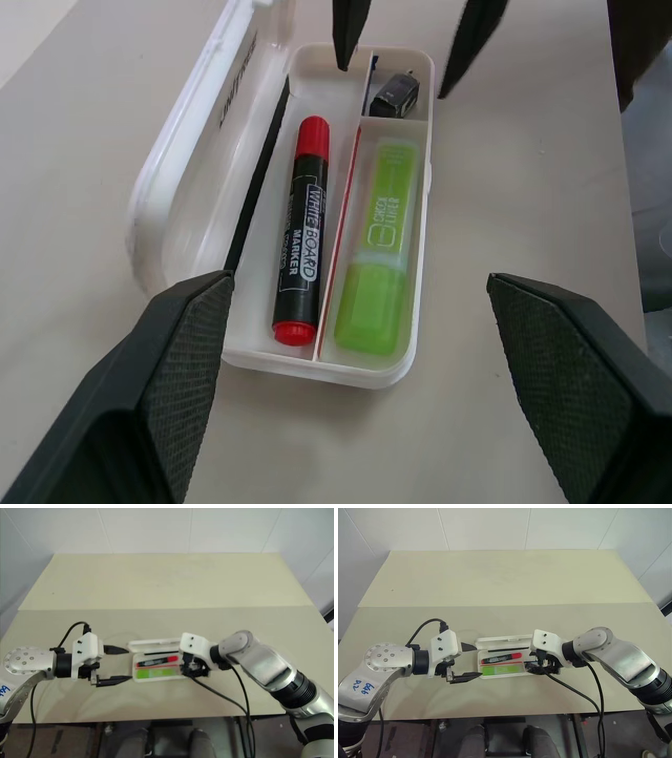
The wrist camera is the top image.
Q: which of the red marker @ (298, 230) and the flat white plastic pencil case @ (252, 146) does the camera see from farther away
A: It would be the flat white plastic pencil case.
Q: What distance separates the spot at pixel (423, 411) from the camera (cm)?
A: Approximately 15.5 cm.
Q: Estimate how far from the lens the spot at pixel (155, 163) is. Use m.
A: It's 0.105 m away.
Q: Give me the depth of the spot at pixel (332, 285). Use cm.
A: Around 18.6 cm.
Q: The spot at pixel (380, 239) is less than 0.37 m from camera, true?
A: Yes
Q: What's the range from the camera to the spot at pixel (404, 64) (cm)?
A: Somewhere near 24.7 cm.
